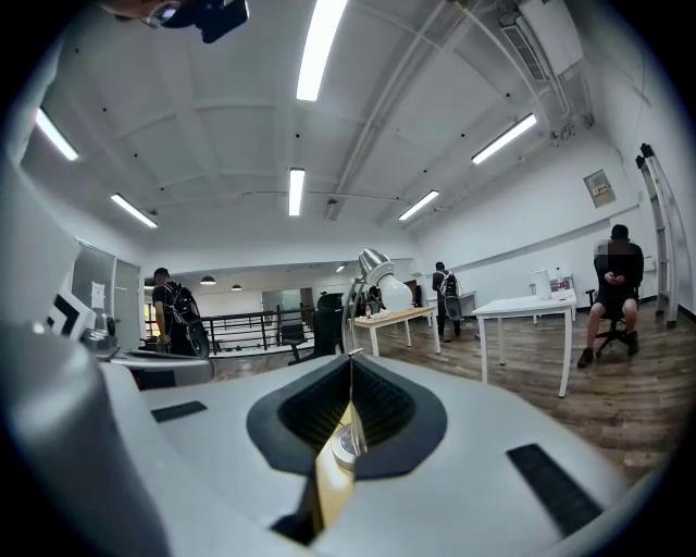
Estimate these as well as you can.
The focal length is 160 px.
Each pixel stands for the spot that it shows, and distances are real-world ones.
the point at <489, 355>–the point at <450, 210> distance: 3.68 m
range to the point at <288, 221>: 4.11 m
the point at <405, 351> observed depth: 2.64 m
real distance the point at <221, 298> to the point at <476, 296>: 7.85 m
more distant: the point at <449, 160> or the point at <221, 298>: the point at <221, 298>
